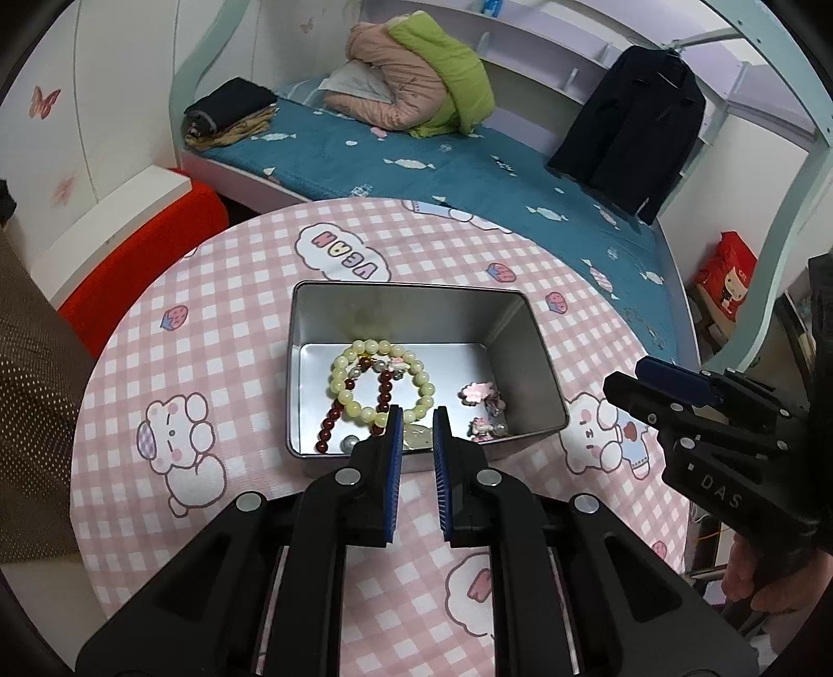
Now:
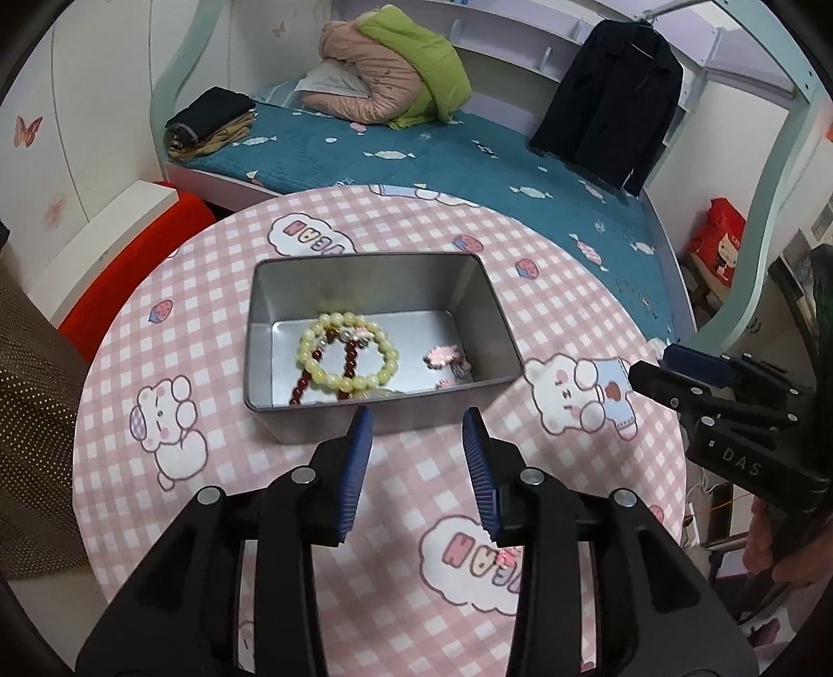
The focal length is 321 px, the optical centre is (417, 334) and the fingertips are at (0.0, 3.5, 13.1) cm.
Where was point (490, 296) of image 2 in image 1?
[537, 341]
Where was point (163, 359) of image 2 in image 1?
[176, 372]
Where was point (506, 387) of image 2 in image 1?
[550, 434]
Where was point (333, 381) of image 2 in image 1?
[369, 416]
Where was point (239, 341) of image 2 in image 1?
[263, 361]
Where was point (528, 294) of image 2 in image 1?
[557, 330]
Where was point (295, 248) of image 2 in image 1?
[325, 262]
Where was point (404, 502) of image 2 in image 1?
[434, 539]
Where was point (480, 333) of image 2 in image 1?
[516, 371]
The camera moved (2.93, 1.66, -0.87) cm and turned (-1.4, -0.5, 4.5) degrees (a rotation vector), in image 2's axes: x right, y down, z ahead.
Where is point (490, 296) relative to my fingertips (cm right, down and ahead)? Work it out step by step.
Match in image 1: (537, 341)
Lens distortion: too large to triangulate
Estimated depth ≈ 19.4 cm
Right of the camera ≈ 4.6 cm
Down from the camera ≈ -2.4 cm
From the fingertips = (right, down, depth) - fingertips = (4.6, -2.4, 19.4) - (0.0, 3.5, 13.1) = (4.6, -5.9, 6.3) cm
Would closing now pinch that exact spot? no
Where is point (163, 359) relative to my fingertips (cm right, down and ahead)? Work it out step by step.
Match in image 1: (176, 372)
Lens distortion: too large to triangulate
Estimated depth ≈ 18.9 cm
Right of the camera ≈ -19.5 cm
Down from the camera ≈ 1.9 cm
From the fingertips = (right, down, depth) - fingertips = (-19.5, 1.9, 18.9) - (0.0, 3.5, 13.1) = (-19.5, -1.6, 5.8) cm
Would closing now pinch that exact spot? no
